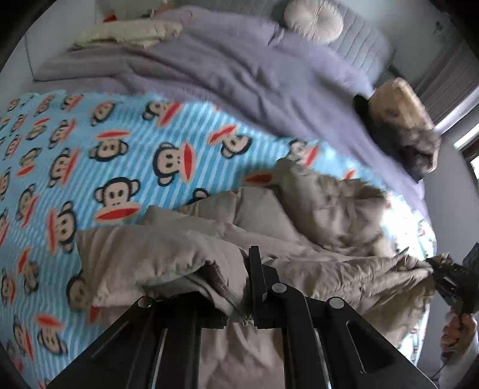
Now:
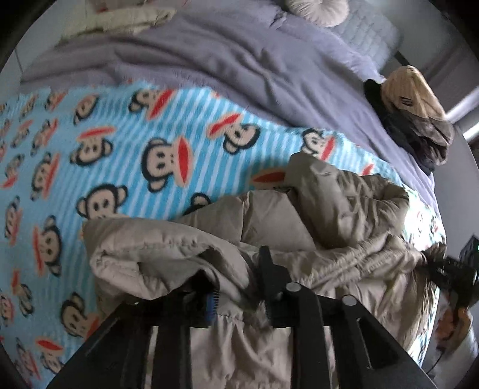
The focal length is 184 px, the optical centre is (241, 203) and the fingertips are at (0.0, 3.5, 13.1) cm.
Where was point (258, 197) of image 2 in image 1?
[248, 192]
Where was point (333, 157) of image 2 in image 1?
[315, 163]
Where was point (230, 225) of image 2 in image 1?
[224, 212]
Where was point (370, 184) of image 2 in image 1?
[350, 186]
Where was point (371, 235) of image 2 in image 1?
[348, 227]
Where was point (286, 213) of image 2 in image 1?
[271, 205]
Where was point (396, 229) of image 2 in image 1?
[373, 223]
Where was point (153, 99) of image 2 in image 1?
[164, 109]
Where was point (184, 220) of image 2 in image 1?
[187, 208]
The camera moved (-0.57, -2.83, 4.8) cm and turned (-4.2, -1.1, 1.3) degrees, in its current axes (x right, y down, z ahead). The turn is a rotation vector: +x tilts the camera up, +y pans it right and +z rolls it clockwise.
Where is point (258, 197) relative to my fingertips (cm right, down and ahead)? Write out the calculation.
Match in image 1: (248, 192)
Lens distortion: small
Corrected for the turn = (248, 192) rotated by (4.2, 1.1, -1.3) degrees = (251, 178)
Shift in y = 178 - 197 = -19 px
Pixels from centre = 178 - 203 = -25 px
Depth = (focal length * move down - pixels from centre * move ahead) / shift = (184 * (-2.83) - (-25) * 4.8) / (-19) = (-520.72 - (-120)) / (-19) = -400.72 / (-19) = 21.1 cm
Right of the camera = (x - centre x) * depth / focal length = (258 - 241) * 21.1 / 184 = 1.9 cm
Down from the camera = (y - centre y) * depth / focal length = (197 - 203) * 21.1 / 184 = -0.7 cm
From the fingertips = (right, down, depth) - fingertips = (1.9, -0.7, 21.1) - (0.0, 3.5, 13.1) = (1.9, -4.2, 8.0) cm
Would the fingertips close on that exact spot? no
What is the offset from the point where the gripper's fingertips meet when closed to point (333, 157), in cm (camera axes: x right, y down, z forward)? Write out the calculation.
Match in image 1: (315, 163)
Lens distortion: too large to triangulate
Estimated depth: about 28.9 cm
Right of the camera: about 16.2 cm
Down from the camera: about -8.0 cm
From the fingertips = (right, down, depth) - fingertips = (16.2, -8.0, 28.9) - (0.0, 3.5, 13.1) = (16.2, -11.5, 15.8) cm
Would the fingertips close on that exact spot? no
